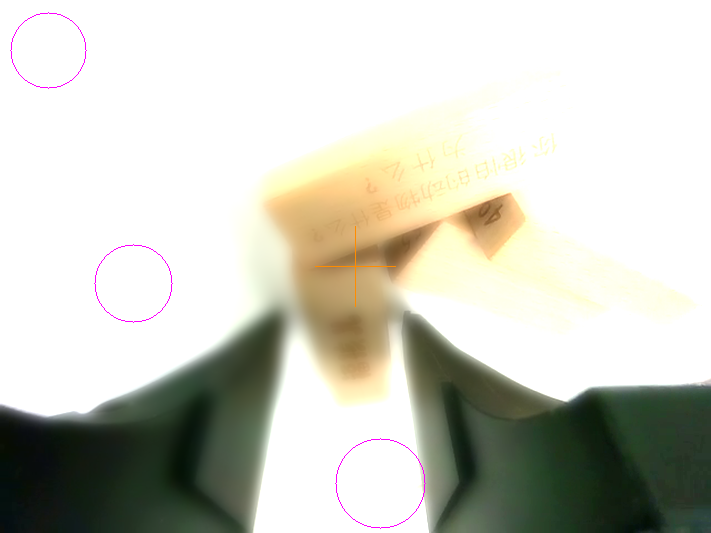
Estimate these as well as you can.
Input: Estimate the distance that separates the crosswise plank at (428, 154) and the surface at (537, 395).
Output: About 55 mm, straight-line.
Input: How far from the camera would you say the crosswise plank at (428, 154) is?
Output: Maybe 98 mm.
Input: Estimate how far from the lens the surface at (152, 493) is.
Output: The camera is 61 mm from the surface at (152, 493).
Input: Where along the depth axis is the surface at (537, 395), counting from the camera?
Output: Somewhere near 77 mm.
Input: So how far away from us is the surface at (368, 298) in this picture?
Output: 126 mm.
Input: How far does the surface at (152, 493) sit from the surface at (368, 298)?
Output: Around 76 mm.
